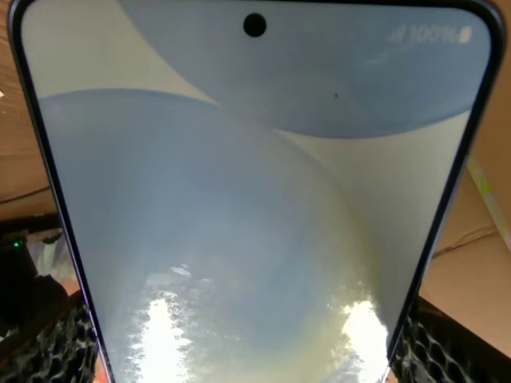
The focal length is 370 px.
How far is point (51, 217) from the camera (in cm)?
58.2
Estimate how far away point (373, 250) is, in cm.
7.4
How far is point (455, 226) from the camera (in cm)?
92.0
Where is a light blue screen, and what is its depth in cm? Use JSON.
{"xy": [253, 201], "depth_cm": 7.0}
